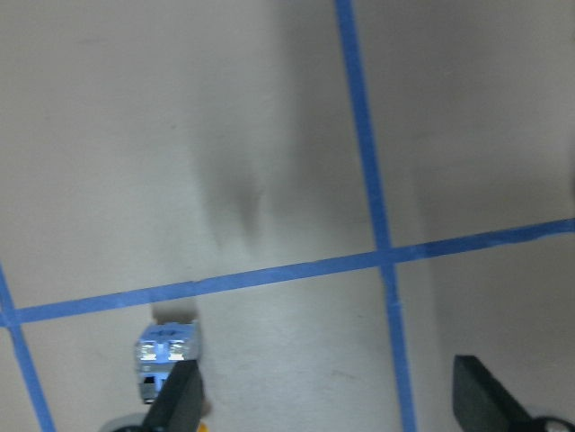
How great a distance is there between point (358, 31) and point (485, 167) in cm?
11.0

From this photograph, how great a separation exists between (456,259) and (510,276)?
3.7 cm

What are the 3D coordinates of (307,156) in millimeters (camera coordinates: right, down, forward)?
(10, -36, 247)

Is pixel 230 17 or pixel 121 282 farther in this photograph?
pixel 121 282

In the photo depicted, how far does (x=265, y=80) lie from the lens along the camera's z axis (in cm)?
23.9

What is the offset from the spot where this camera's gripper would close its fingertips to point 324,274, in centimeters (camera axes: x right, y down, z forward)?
(0.9, -2.2, 10.1)

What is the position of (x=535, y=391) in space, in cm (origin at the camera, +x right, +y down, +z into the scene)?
(16.4, 11.6, 27.8)

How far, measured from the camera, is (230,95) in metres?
0.24

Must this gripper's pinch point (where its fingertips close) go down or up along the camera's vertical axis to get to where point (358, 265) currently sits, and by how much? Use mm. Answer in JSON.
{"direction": "up", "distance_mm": 27}

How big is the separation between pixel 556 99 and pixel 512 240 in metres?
0.09

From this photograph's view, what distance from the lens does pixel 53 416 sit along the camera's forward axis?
0.28 metres

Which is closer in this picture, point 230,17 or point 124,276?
point 230,17

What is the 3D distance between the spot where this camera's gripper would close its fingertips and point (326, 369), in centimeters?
12.2

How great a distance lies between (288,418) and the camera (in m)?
0.28

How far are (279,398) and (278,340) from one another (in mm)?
41

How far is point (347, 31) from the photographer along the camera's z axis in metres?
0.23

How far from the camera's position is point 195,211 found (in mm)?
253

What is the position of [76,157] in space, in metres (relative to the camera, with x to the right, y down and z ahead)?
(-0.126, -0.035, 0.246)

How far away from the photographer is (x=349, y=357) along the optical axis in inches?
10.72

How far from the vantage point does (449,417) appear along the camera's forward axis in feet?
0.92

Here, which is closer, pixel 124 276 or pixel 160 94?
pixel 160 94

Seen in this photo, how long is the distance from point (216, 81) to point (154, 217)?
0.09 meters

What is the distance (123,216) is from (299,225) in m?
0.11

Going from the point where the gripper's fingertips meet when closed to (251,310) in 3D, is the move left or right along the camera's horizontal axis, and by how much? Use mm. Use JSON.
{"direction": "left", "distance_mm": 37}

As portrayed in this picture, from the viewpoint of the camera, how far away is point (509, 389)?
0.28m
